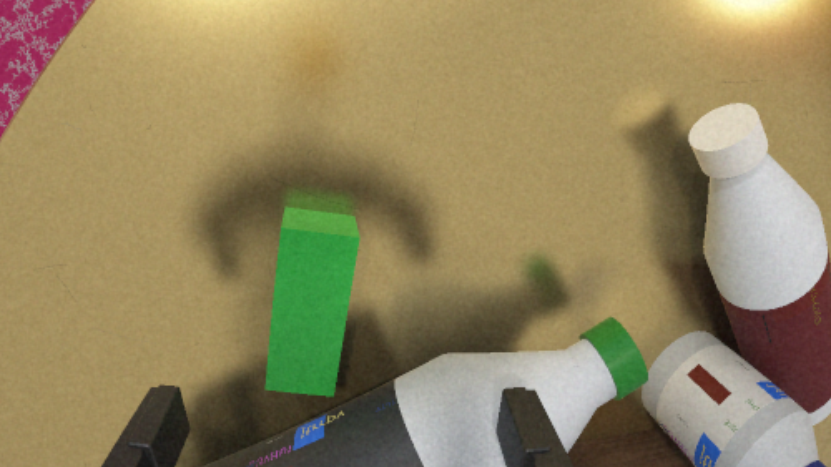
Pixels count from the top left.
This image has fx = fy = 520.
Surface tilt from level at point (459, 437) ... 49 degrees
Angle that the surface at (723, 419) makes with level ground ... 90 degrees
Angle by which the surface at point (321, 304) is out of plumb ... 90 degrees
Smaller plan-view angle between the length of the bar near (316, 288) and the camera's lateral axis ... 79 degrees
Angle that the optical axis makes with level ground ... 68 degrees
